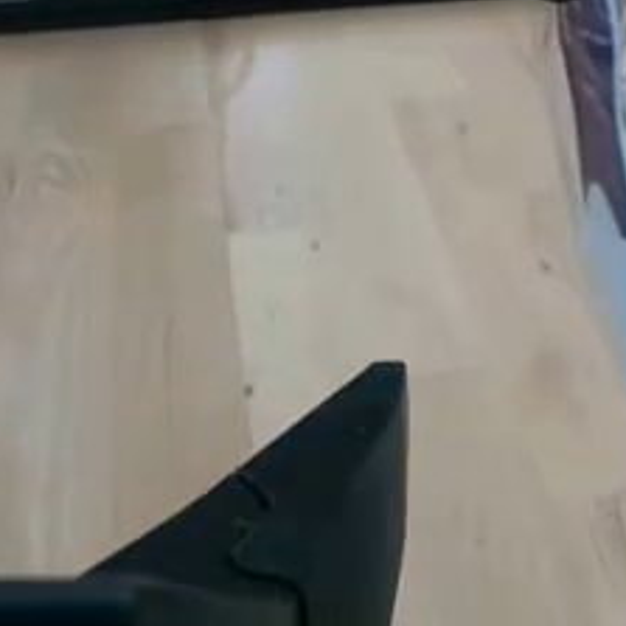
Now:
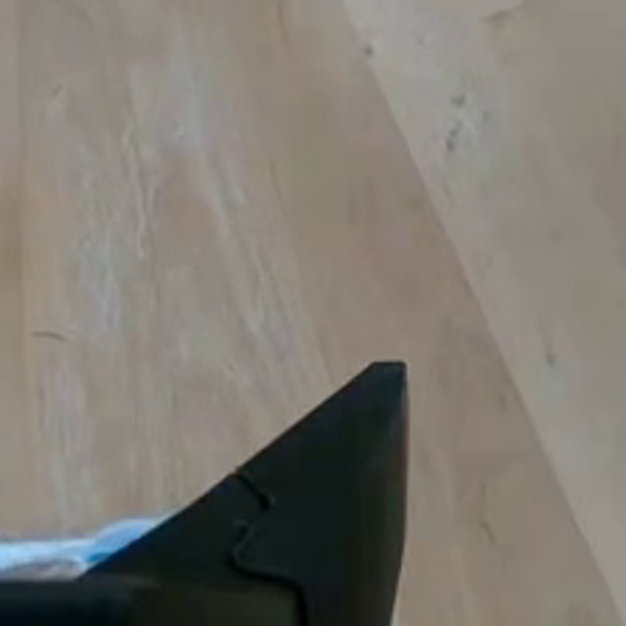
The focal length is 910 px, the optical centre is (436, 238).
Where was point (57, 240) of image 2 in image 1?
out of view
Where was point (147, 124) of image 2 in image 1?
out of view
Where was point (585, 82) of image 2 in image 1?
[459, 493]
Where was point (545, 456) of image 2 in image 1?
out of view
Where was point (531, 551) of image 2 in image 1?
out of view
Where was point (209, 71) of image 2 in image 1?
[77, 367]
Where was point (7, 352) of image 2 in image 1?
out of view
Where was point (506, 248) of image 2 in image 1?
out of view
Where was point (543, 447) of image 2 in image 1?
out of view
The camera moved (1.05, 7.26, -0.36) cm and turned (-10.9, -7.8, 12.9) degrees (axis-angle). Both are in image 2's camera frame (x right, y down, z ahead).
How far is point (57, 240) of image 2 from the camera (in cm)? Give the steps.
Match in image 1: out of view, so can't triangulate
Depth by eye ≈ 32.1 cm
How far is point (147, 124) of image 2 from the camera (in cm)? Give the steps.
Match in image 1: out of view, so can't triangulate
Depth by eye ≈ 35.1 cm
